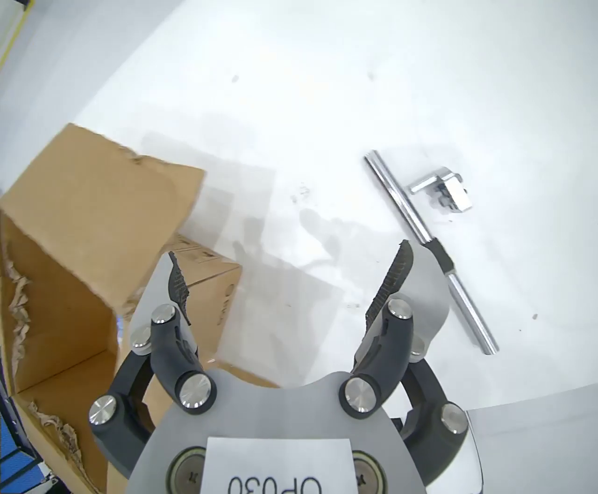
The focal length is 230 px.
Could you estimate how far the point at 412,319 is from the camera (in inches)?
2.85

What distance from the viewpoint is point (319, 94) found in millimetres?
238

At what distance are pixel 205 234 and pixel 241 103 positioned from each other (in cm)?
17.6

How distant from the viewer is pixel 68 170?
0.723 ft

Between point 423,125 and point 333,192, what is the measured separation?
0.355ft

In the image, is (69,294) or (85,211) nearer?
(85,211)

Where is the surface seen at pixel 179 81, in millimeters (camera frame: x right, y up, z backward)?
(-142, 221, -300)

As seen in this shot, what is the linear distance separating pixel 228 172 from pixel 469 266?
292 millimetres

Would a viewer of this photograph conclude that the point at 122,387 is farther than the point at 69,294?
No

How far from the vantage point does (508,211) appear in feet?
0.625

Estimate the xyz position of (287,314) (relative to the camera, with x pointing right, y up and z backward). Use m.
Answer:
(0.004, -0.094, -0.291)

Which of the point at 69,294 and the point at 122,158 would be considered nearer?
the point at 122,158

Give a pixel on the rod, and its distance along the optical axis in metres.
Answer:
(401, 206), 0.212 metres

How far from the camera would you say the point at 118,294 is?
0.165m

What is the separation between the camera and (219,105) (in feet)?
0.931

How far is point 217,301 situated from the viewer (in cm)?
27.7

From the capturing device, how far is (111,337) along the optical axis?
43.9 cm

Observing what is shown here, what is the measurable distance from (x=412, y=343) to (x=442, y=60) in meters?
0.261
